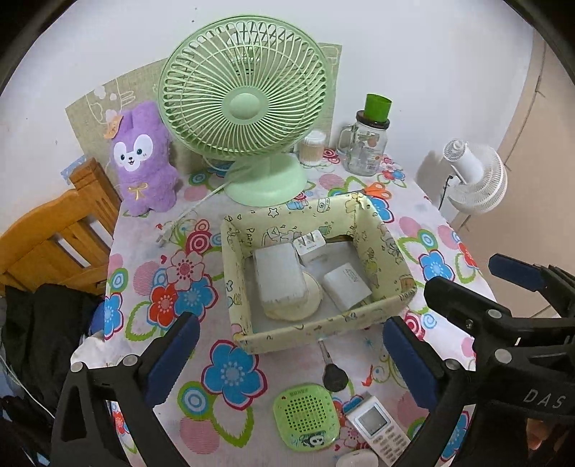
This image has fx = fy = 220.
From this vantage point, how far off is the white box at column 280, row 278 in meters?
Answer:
0.269 meters or so.
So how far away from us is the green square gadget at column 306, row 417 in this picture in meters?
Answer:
Approximately 0.211 meters.
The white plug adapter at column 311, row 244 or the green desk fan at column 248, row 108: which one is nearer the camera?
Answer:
The green desk fan is closer.
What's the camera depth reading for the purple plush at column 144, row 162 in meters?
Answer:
Depth: 0.314 meters.
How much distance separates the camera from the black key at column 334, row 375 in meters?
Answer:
The black key at column 334, row 375 sits about 0.245 meters away.
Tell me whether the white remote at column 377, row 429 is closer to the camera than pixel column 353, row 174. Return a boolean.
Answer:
true
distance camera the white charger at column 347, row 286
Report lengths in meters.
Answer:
0.282 meters.
